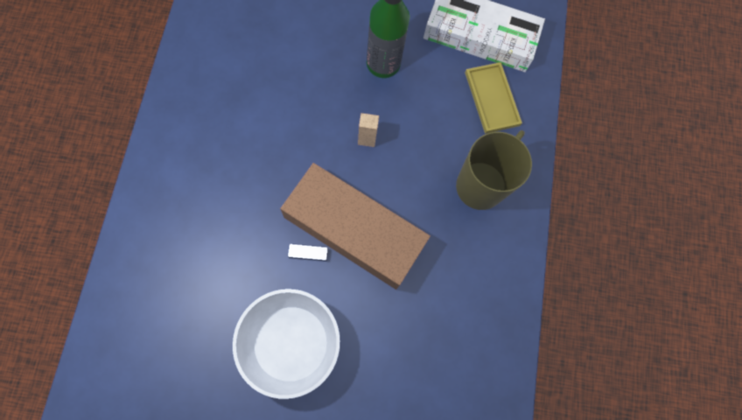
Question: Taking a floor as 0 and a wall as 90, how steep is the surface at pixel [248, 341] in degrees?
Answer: 72 degrees

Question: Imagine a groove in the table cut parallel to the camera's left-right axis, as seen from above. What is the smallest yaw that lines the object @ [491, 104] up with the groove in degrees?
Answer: 76 degrees

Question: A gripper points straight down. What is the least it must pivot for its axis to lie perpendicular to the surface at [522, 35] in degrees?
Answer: 0 degrees

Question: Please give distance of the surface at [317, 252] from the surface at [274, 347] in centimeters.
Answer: 16.4 cm

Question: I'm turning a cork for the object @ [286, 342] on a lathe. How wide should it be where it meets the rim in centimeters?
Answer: 14.6 cm

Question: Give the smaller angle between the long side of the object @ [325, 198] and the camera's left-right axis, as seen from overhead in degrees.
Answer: 33 degrees

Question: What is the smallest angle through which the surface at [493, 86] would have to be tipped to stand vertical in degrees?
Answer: 90 degrees

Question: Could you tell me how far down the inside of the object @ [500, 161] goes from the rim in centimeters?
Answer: 11.9 cm

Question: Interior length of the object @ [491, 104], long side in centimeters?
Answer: 11.7 cm

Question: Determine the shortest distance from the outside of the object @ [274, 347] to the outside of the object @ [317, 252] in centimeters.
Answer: 6.8 cm

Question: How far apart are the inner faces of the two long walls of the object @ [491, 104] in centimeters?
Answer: 5.8 cm

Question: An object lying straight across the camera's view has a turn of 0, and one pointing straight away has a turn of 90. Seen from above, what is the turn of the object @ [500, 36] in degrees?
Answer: 19 degrees

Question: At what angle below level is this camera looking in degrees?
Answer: 74 degrees

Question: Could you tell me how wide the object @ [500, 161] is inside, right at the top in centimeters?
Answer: 9.4 cm

